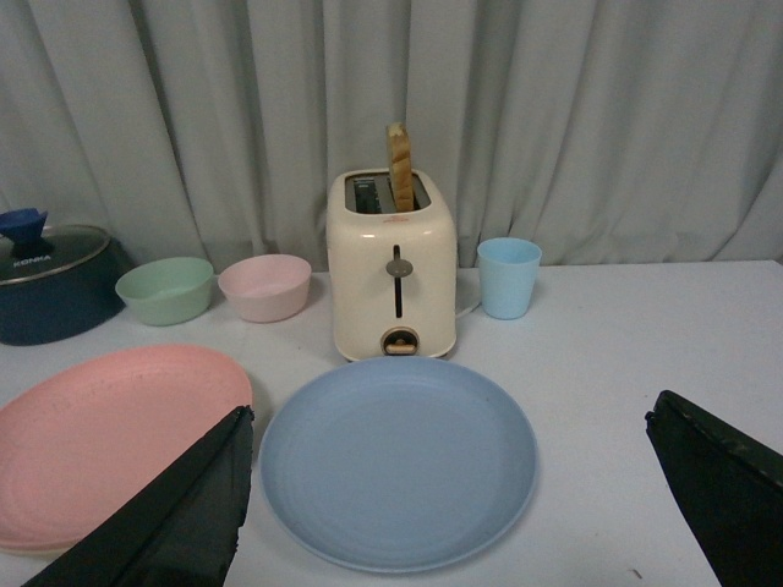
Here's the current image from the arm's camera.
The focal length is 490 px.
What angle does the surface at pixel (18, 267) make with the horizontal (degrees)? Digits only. 5
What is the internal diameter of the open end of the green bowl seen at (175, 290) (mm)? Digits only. 105
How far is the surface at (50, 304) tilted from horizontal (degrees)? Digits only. 86
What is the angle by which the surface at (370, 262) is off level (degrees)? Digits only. 81
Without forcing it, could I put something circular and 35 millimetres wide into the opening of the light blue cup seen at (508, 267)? Yep
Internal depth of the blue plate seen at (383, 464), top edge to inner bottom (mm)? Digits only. 20
